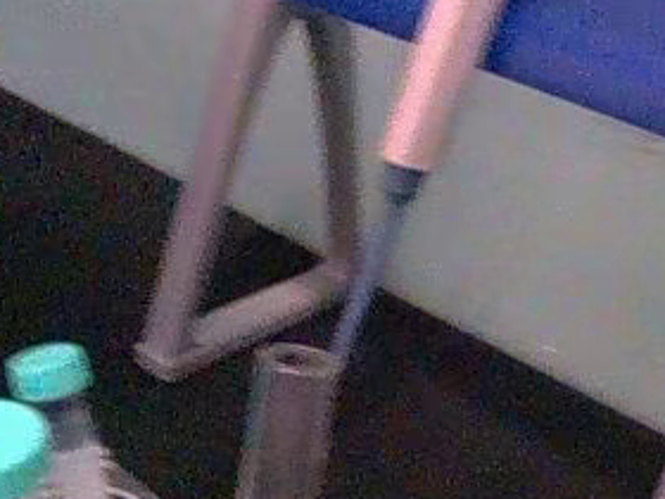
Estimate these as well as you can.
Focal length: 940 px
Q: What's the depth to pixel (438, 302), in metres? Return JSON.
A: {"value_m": 0.608}
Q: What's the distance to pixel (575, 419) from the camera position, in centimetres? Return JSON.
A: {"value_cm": 52.0}
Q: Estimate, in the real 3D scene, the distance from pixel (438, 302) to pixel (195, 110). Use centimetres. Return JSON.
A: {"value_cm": 24.5}
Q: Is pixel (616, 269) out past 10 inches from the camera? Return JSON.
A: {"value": true}
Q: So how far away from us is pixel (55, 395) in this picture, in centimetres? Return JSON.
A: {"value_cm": 30.4}
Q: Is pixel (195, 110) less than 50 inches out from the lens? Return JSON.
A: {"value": true}
